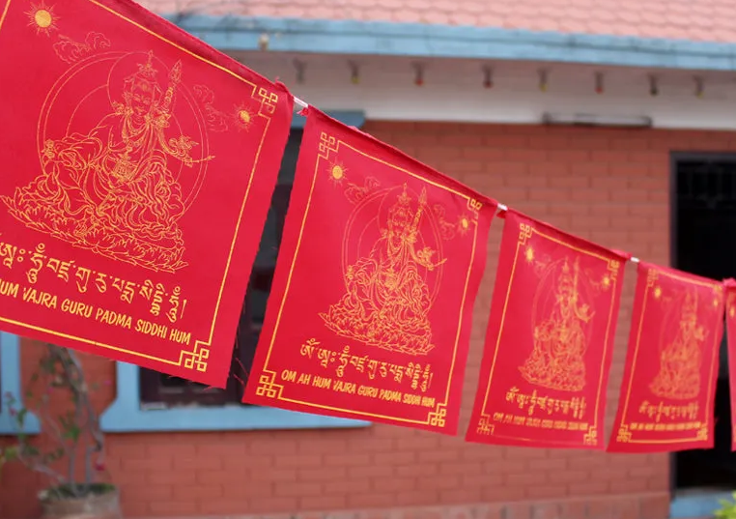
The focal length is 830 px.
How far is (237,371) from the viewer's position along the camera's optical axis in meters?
5.72

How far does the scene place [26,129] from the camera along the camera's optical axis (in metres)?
2.08

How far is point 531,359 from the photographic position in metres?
3.29

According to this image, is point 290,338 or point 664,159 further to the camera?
point 664,159

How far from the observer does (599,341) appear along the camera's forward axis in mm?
3498

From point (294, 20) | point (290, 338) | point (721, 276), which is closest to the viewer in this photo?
point (290, 338)

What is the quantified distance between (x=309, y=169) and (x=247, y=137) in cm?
24

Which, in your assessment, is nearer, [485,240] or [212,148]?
[212,148]

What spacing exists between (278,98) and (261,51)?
108 inches

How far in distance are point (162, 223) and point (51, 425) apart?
11.7 feet

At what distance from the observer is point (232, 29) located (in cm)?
491

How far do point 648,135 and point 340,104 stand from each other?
2339 millimetres

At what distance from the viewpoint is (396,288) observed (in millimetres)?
2819

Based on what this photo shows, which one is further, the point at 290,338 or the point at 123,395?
the point at 123,395

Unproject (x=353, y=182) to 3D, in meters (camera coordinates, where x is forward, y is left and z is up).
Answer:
(2.70, 0.05, 0.25)

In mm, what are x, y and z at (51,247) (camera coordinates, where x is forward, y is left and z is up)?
(2125, 801, 29)

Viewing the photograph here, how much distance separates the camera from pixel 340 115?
5636mm

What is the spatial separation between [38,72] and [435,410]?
1.68 metres

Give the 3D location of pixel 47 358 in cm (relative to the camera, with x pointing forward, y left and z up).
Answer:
(533, 203, -63)

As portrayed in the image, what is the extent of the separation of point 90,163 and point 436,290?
1.27 meters

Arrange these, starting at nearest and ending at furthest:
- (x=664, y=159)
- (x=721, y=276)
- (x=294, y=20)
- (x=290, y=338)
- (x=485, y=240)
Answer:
1. (x=290, y=338)
2. (x=485, y=240)
3. (x=294, y=20)
4. (x=664, y=159)
5. (x=721, y=276)

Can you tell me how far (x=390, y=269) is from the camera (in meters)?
2.81

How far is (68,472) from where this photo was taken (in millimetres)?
5522
